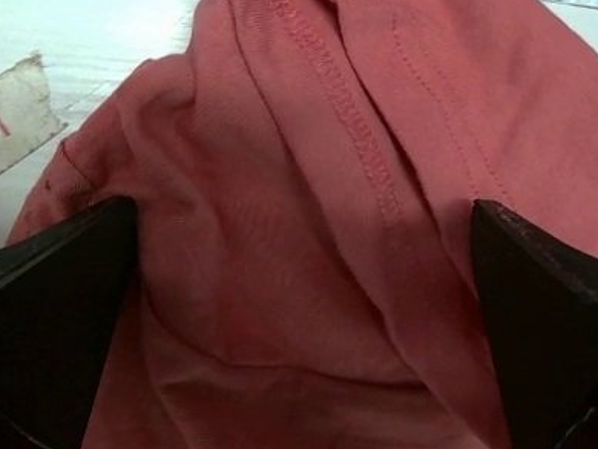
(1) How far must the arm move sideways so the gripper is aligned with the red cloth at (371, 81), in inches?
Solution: Right 0.7 in.
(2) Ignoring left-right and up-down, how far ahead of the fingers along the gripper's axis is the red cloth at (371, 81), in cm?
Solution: Roughly 2.2 cm.
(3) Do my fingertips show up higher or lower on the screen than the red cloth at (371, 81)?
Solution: Lower.
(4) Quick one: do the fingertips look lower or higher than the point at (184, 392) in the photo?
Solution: Higher.
